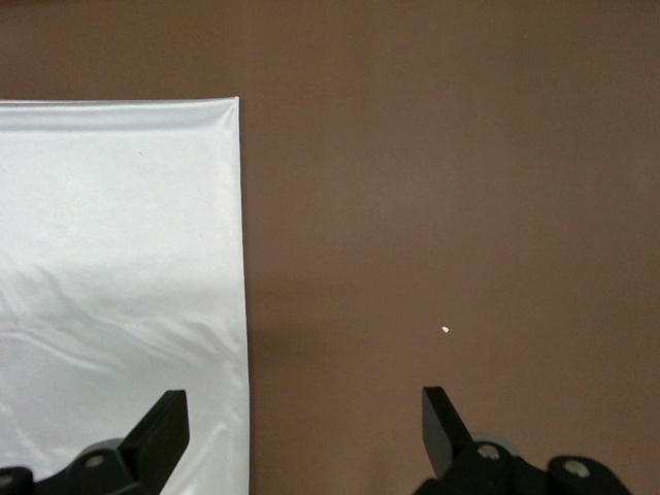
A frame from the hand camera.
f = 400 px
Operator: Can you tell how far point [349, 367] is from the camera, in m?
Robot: 0.61 meters
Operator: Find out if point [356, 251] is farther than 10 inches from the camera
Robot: Yes
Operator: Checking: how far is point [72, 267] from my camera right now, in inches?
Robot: 23 inches
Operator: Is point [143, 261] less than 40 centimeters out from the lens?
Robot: No
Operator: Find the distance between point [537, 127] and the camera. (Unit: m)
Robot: 0.59 meters
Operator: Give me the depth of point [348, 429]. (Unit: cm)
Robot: 61 centimeters
